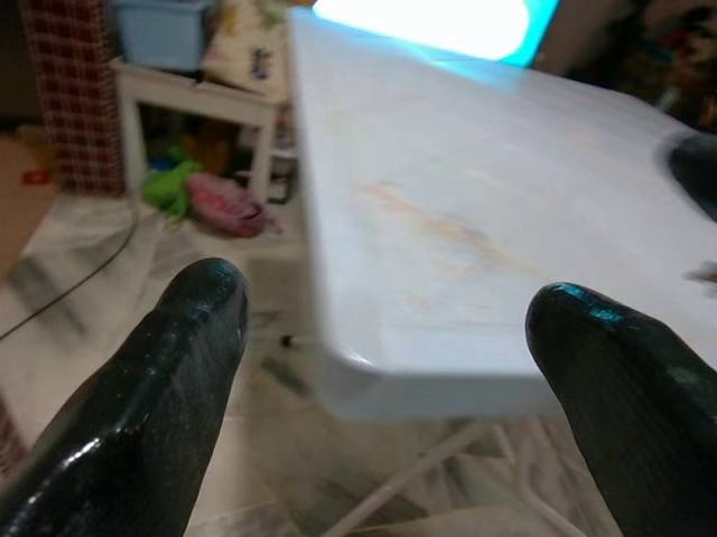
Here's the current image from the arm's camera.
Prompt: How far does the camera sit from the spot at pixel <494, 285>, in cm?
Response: 28.4 centimeters

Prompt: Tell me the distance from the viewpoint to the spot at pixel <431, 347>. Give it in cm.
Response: 23.3 centimeters

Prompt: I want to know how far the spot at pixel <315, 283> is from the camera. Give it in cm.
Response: 25.9 centimeters

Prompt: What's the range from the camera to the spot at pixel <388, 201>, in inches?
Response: 13.1 inches

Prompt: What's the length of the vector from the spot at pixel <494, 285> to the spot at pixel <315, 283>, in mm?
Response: 112 millimeters

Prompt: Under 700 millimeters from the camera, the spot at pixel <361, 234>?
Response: yes

